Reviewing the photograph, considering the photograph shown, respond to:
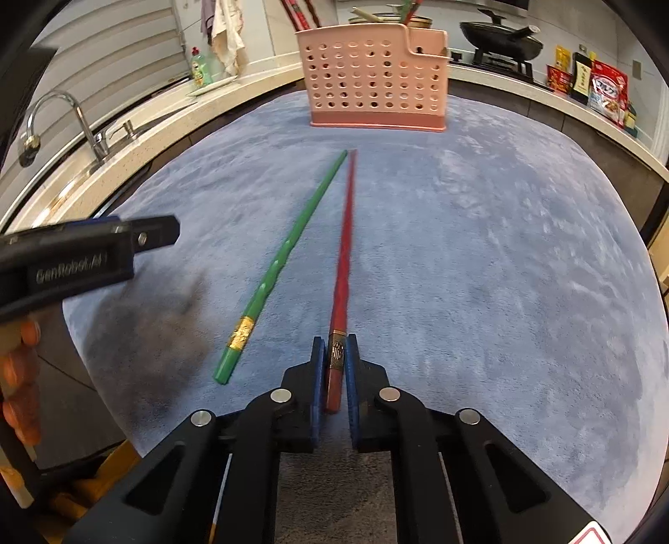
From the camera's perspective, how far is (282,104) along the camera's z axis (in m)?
0.432

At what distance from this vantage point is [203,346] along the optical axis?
133 millimetres

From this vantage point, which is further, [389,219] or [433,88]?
[433,88]

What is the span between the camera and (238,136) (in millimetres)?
336

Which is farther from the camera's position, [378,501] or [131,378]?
[131,378]

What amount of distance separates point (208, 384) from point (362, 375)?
86mm

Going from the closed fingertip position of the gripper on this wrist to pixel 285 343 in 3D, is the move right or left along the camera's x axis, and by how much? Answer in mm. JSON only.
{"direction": "left", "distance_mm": 27}

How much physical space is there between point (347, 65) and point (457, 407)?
343 millimetres

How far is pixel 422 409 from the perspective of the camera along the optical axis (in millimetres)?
69

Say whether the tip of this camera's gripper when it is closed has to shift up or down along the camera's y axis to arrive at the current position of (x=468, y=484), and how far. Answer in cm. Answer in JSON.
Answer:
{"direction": "down", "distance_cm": 1.7}

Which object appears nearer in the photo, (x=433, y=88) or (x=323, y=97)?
(x=433, y=88)

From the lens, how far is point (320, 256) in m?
0.164

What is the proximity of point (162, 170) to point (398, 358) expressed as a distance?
1.382ft

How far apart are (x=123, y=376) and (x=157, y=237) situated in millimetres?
101

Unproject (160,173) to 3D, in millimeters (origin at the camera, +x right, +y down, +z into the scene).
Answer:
(-273, -169, 310)

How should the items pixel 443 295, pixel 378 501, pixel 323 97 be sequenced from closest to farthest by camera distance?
pixel 378 501 → pixel 443 295 → pixel 323 97

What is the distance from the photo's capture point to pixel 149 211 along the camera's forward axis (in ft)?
0.784

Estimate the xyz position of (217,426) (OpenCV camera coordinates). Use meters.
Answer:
(-0.036, 0.044, 0.064)

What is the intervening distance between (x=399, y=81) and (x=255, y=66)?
2.555 ft

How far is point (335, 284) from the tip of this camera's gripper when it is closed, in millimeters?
40

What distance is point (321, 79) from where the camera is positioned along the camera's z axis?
254mm

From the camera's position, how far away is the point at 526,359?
0.107m

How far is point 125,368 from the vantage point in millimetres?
127

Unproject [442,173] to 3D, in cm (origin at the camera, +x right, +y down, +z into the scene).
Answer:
(9.8, -10.0, 21.0)

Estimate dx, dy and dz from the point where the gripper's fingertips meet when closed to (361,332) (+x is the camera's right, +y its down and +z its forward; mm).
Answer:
(12, -10, 1)

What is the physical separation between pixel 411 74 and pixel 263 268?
275mm

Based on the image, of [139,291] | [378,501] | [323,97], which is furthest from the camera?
[323,97]
